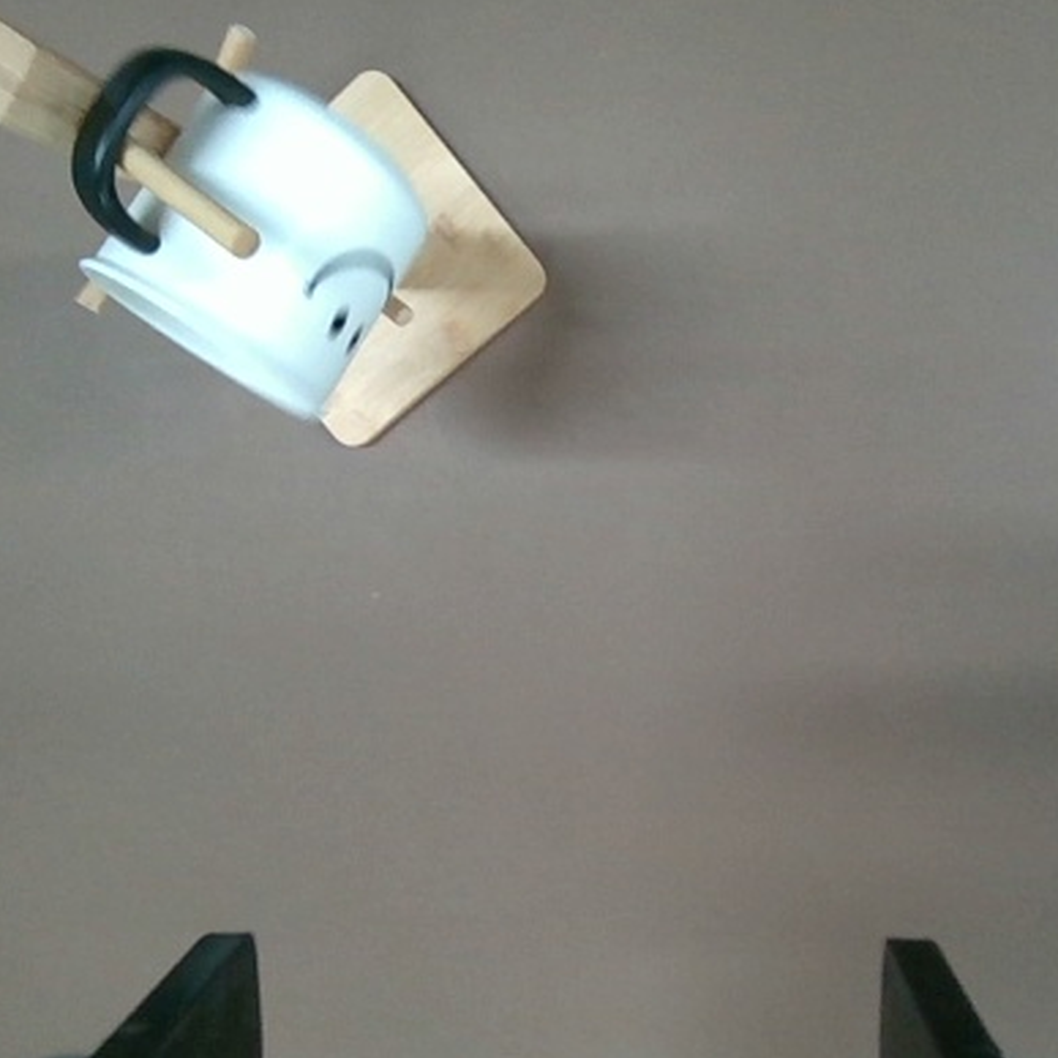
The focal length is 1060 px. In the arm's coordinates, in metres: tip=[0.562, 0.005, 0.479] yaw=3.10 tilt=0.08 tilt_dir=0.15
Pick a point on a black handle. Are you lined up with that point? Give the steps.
Black handle: pixel (134, 80)
Going straight down, the gripper lands at: (687, 614)
Gap right in the picture ~ -0.151 m
Gap up in the picture ~ 0.203 m
Picture right, in the arm's axes = (cos(yaw), sin(yaw)) = (cos(3.10), sin(3.10)) = (-0.999, 0.042)
Picture up, in the arm's axes = (-sin(yaw), cos(yaw)) = (-0.042, -0.999)
Move = gap right * picture right + gap up * picture up = -0.151 * (-0.999, 0.042) + 0.203 * (-0.042, -0.999) = (0.142, -0.209) m
Goal = tip + move = (0.562, 0.005) + (0.142, -0.209) = (0.704, -0.204) m
Distance to move = sqrt(0.142**2 + (-0.209)**2) = 0.253 m
Lined up (within 0.02 m)? 0.253 >= 0.02, so no
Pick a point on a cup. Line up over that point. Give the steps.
Cup: pixel (276, 317)
Going straight down, the gripper lands at: (687, 614)
Gap right in the picture ~ -0.124 m
Gap up in the picture ~ 0.136 m
Picture right, in the arm's axes = (cos(yaw), sin(yaw)) = (cos(3.10), sin(3.10)) = (-0.999, 0.042)
Picture up, in the arm's axes = (-sin(yaw), cos(yaw)) = (-0.042, -0.999)
Move = gap right * picture right + gap up * picture up = -0.124 * (-0.999, 0.042) + 0.136 * (-0.042, -0.999) = (0.118, -0.141) m
Goal = tip + move = (0.562, 0.005) + (0.118, -0.141) = (0.680, -0.136) m
Distance to move = sqrt(0.118**2 + (-0.141)**2) = 0.184 m
Lined up before moving (within 0.02 m)? 0.184 >= 0.02, so no
